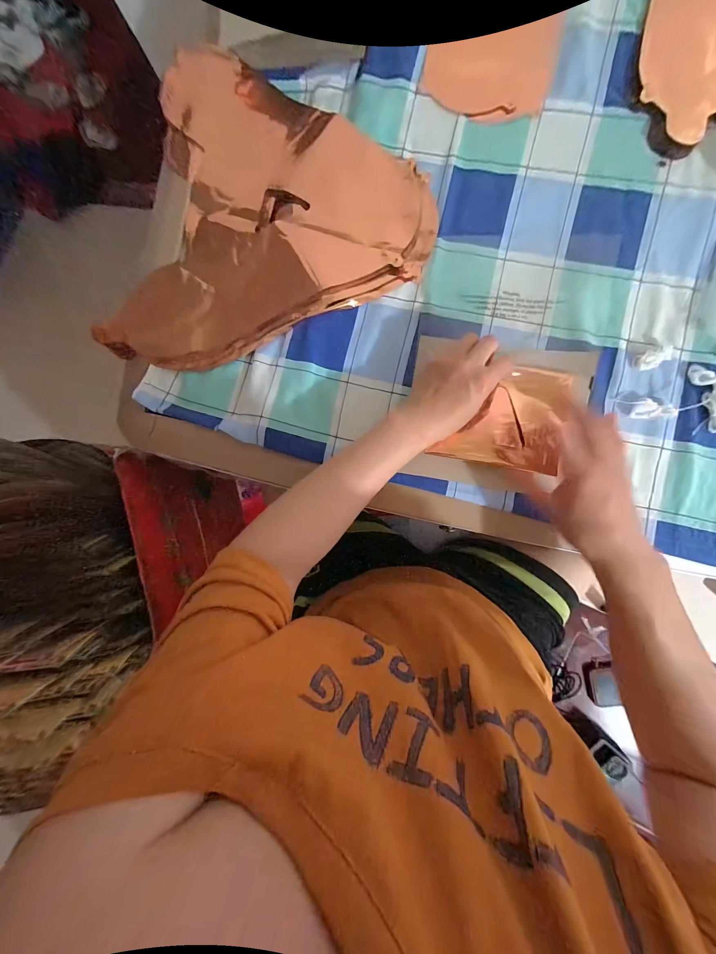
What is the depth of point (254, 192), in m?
0.350
